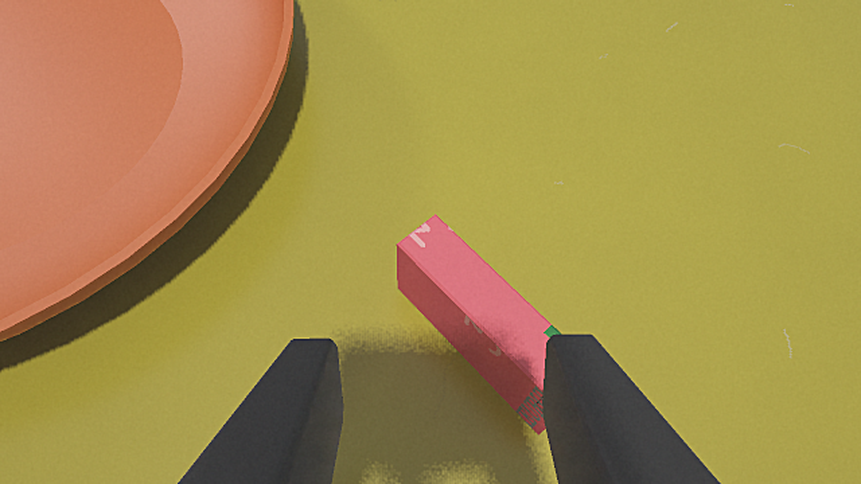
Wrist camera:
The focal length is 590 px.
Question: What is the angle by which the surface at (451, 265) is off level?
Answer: 0°

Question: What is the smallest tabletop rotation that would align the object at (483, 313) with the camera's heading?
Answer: 47°

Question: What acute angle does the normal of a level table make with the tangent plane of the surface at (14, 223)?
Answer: 90°

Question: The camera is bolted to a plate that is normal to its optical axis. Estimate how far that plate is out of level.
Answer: 28°

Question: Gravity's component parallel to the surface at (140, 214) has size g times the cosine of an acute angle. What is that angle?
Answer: 67°

